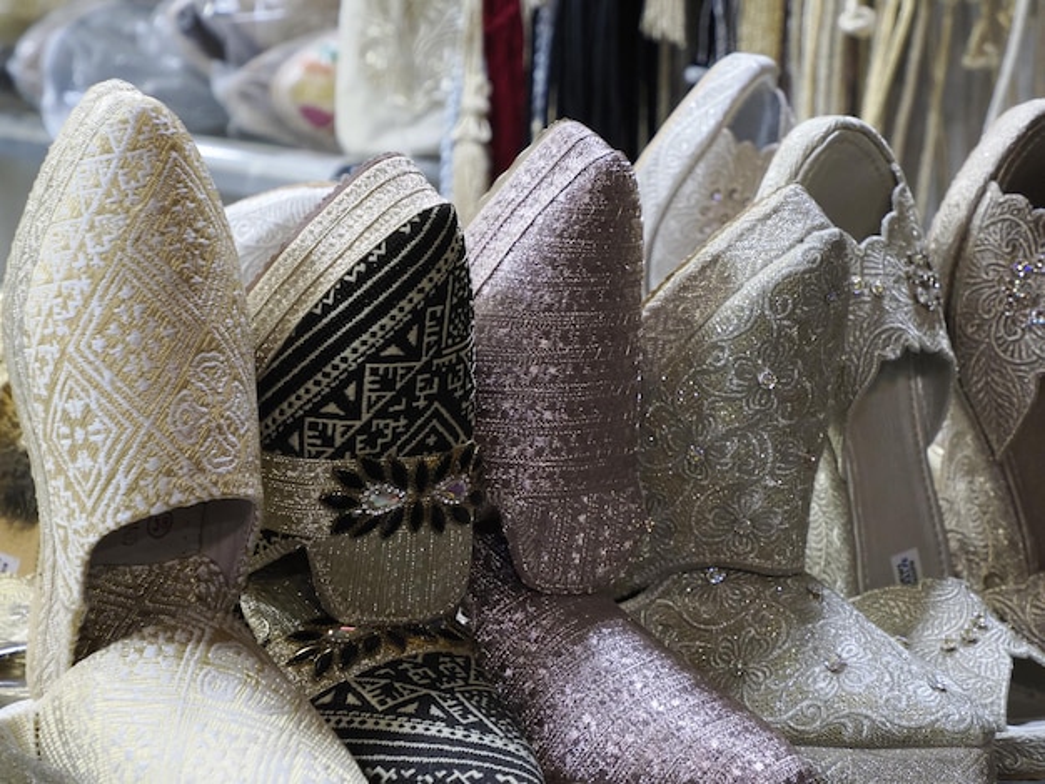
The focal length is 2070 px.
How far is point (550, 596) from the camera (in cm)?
64.1
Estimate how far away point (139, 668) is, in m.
0.57
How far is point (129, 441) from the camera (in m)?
0.56
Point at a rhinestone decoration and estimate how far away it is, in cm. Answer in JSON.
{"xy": [361, 643], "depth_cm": 61.1}
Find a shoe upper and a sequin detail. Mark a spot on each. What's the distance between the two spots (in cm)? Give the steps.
Shoe upper: at (560, 359), depth ≈ 62.3 cm
Sequin detail: at (406, 492), depth ≈ 60.5 cm
Difference across the image ≈ 6.0 cm
Depth difference = 62.3 - 60.5 = 1.8 cm
Straight-line distance = √(difference across the image² + depth difference²) = √(6.0² + 1.8²) = 6.3 cm
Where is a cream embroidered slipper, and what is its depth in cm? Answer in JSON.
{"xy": [708, 159], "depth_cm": 85.4}
